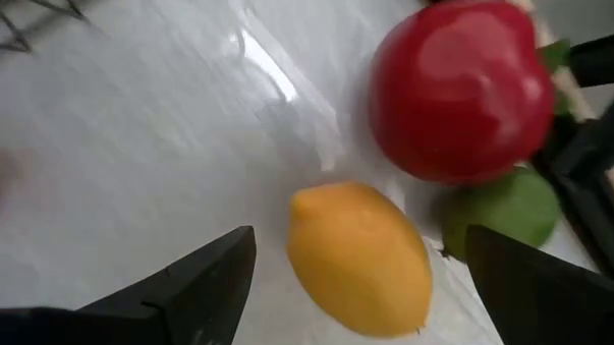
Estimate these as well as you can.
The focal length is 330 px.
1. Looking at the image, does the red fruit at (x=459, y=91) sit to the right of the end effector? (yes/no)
Yes
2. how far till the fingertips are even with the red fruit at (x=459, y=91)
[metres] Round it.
0.02 m
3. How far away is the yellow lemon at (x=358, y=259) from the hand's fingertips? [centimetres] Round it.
2 cm
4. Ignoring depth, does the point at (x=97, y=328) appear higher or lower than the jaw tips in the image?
Lower
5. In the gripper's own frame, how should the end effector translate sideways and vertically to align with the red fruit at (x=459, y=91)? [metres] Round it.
Right: 0.04 m, up: 0.05 m
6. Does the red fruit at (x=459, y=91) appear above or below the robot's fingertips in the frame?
Above
